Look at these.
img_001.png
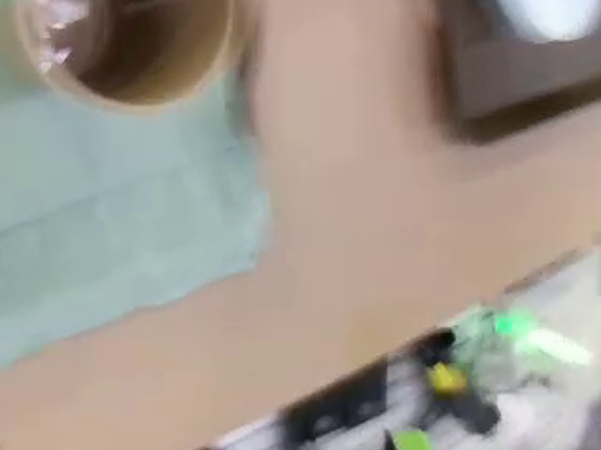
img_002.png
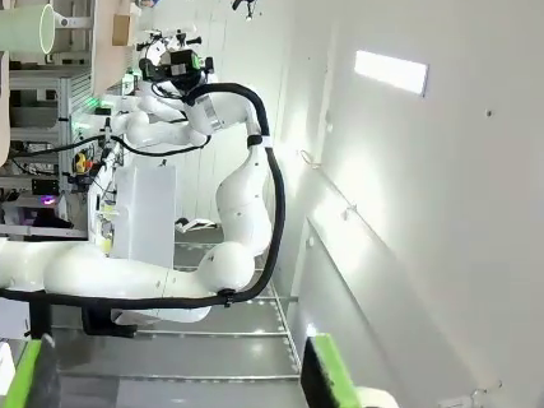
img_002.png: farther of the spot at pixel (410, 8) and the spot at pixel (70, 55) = The spot at pixel (70, 55)
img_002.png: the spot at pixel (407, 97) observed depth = 2.648 m
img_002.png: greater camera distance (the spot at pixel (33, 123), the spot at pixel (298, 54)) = The spot at pixel (298, 54)
